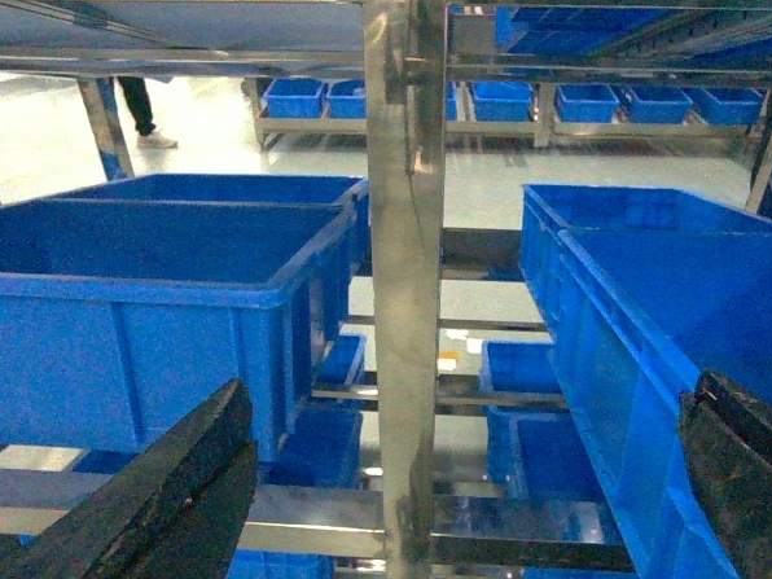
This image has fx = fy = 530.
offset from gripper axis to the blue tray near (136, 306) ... 9.5 in to the left / 6.4 in down
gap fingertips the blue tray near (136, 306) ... 15.9 in
